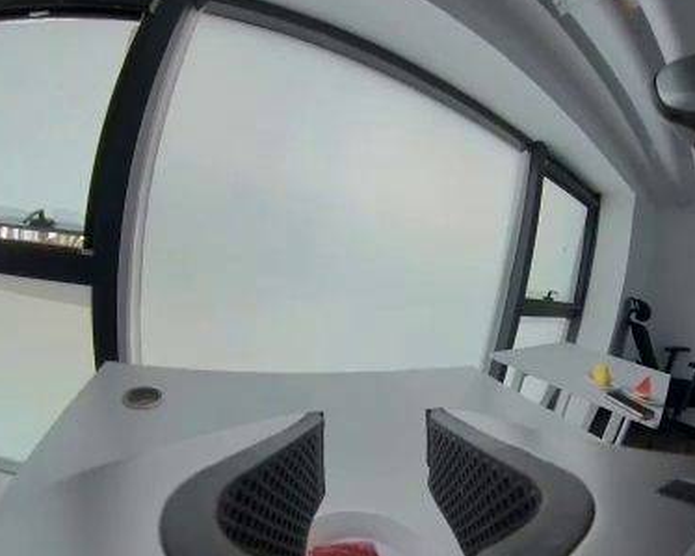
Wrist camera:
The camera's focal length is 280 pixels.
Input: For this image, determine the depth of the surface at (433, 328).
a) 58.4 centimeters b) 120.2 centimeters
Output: b)
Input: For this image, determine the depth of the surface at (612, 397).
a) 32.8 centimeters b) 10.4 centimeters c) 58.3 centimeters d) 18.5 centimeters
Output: c)
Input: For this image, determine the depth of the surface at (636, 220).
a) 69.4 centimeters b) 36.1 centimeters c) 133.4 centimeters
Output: c)
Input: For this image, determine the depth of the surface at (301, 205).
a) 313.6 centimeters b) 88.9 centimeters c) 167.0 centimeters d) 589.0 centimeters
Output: b)
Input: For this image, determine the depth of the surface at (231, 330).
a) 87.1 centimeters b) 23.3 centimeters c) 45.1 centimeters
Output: a)
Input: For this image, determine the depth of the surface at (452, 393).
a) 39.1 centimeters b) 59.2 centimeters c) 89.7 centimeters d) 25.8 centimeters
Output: b)
